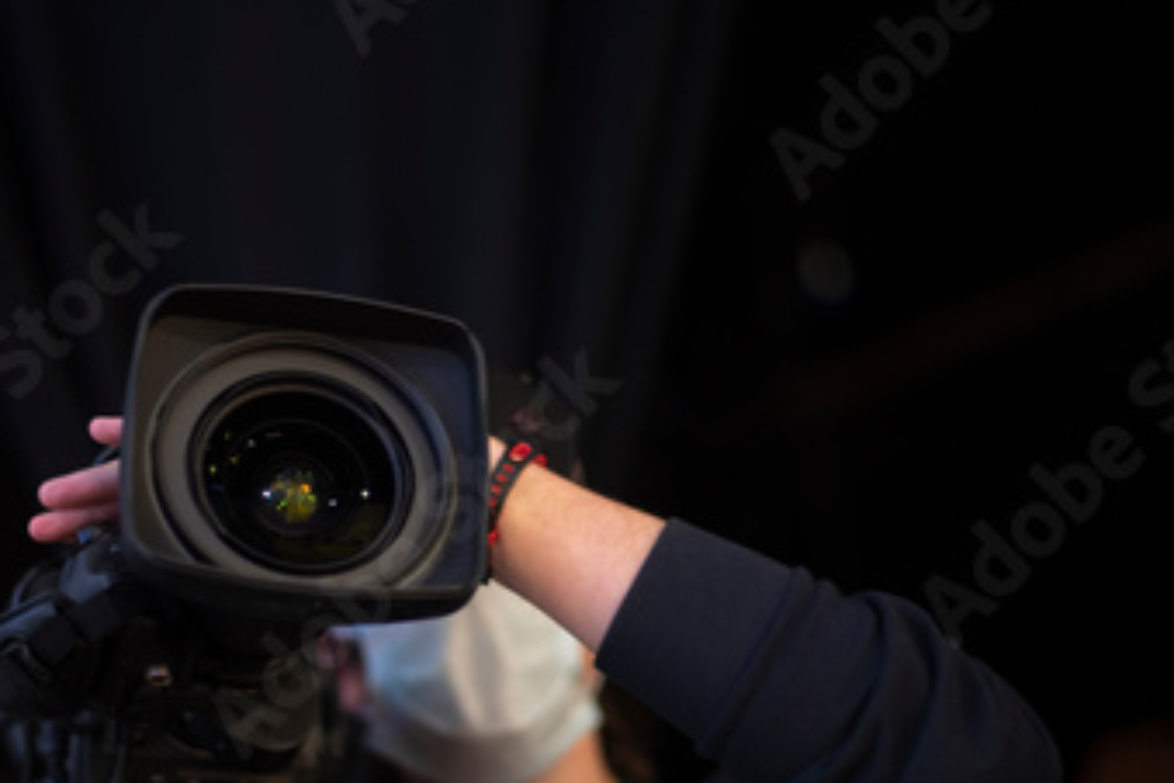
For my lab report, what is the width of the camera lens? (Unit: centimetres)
9.0 centimeters

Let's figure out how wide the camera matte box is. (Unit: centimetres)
15.1 centimeters

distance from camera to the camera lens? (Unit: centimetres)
83.4 centimeters

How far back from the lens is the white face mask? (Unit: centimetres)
118.9 centimeters

